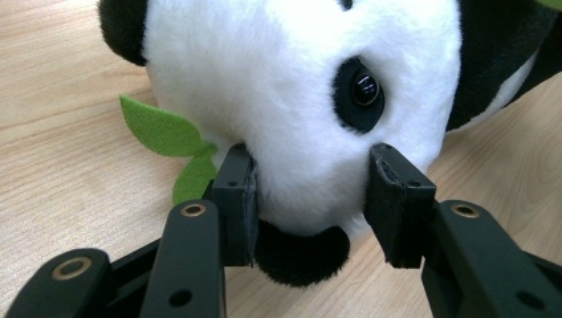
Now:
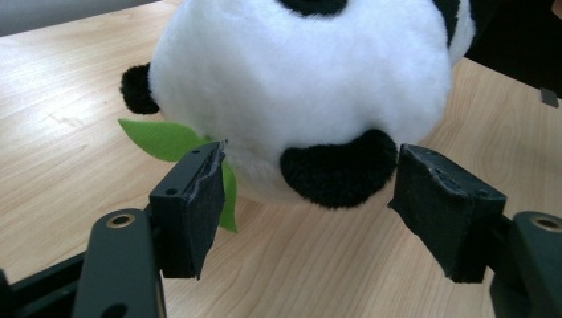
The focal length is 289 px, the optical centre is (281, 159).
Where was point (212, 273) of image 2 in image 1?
hidden
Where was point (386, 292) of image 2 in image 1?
hidden
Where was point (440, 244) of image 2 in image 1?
on the gripper
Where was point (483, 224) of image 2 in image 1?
on the gripper
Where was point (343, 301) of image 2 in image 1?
[355, 257]
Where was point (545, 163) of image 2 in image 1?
out of view
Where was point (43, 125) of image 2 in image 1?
out of view
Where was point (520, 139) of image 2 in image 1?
out of view
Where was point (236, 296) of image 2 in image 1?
hidden
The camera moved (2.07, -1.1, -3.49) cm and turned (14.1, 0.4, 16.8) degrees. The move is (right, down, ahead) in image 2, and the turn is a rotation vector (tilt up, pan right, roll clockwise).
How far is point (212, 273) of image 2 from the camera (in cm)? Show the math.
Same point in image 1: hidden, so can't triangulate
Depth ~ 17.5 cm
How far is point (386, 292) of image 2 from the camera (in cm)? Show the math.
Same point in image 1: hidden, so can't triangulate
Depth ~ 18.6 cm
